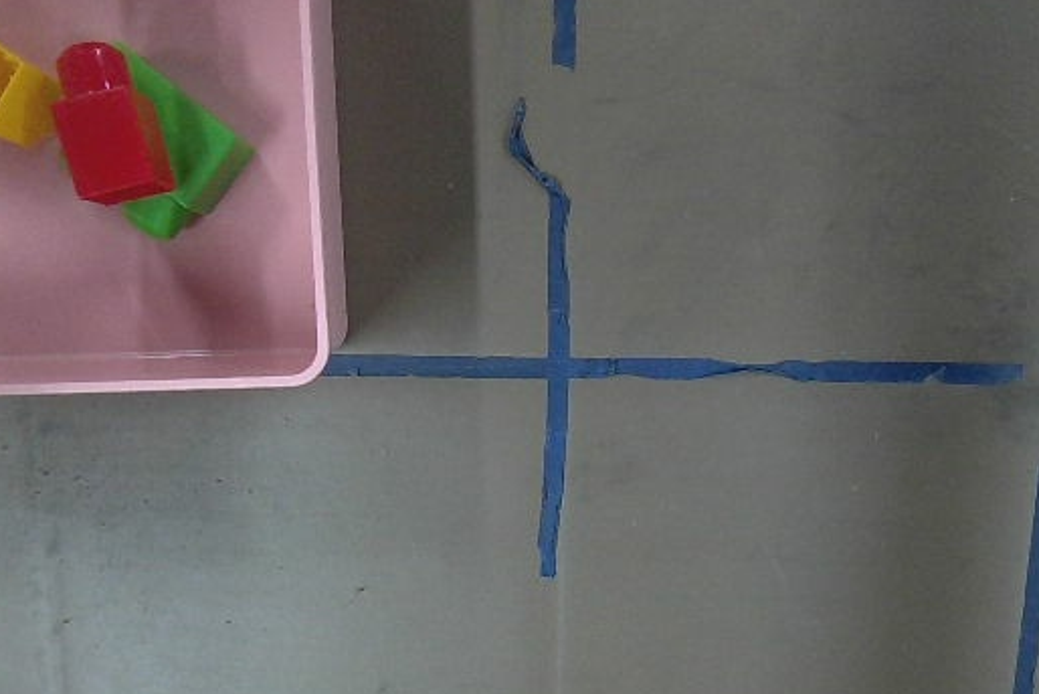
> Suppose a toy car drives from the green block @ x=193, y=156 straight to the photo's right side. Does it have to cross the middle of the photo?
Yes.
> In a 1x2 grid whose cells are indexed by decreasing x, which cell contains the red block @ x=102, y=122, column 1 or column 0?
Column 1.
